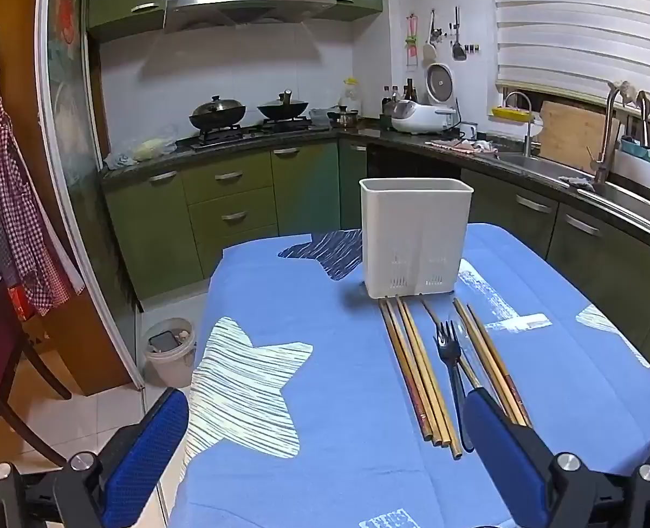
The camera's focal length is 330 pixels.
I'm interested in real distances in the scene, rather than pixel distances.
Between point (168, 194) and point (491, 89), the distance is 1717 millimetres.
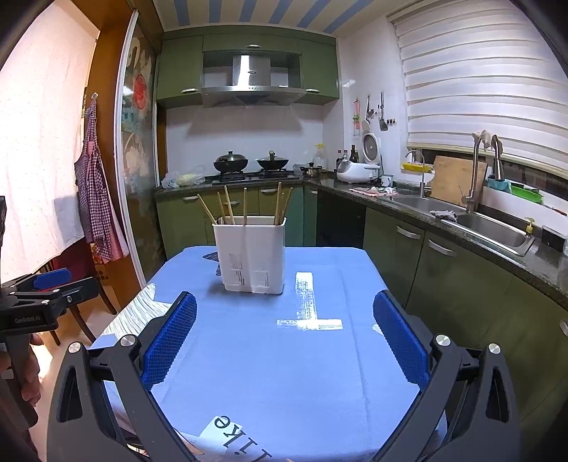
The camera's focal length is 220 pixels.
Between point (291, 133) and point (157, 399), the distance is 2433 millimetres.
